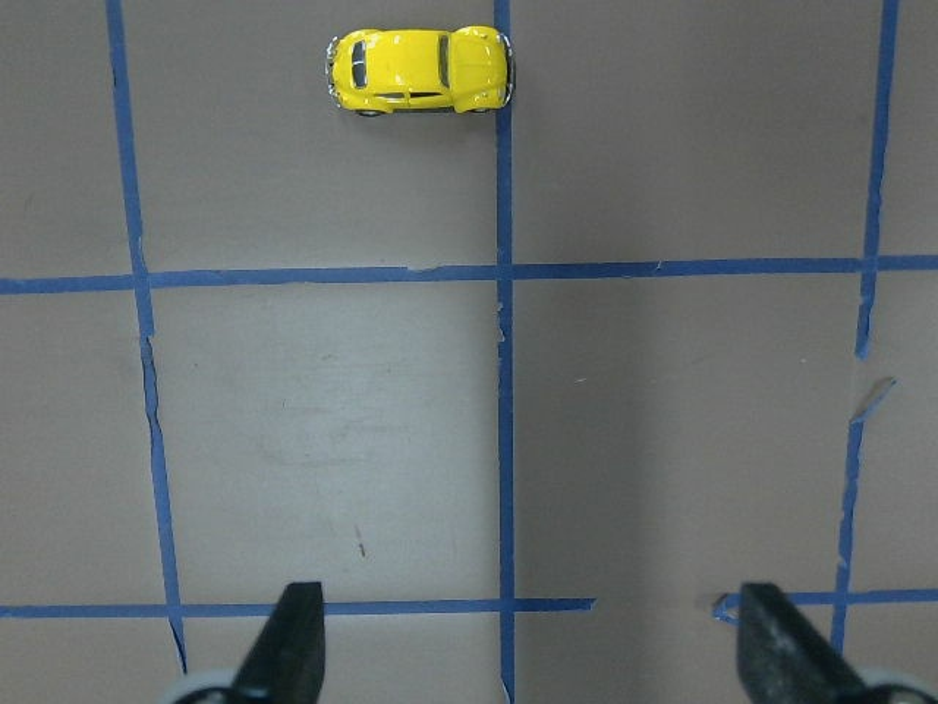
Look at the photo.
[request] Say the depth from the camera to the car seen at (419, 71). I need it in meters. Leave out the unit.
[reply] 0.399
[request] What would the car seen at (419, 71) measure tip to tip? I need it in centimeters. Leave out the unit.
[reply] 11.3
